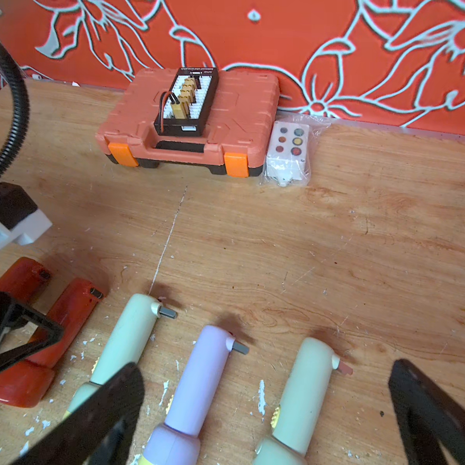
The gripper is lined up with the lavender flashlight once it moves 8 centimeters left and 16 centimeters down.
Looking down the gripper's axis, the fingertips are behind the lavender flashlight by 5 centimeters.
